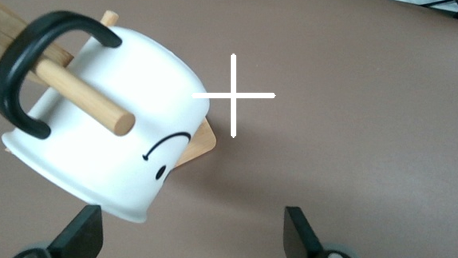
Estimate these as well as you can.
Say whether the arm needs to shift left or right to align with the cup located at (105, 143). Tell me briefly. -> left
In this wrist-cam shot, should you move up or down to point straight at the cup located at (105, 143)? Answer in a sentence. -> Go up to aim at the cup located at (105, 143).
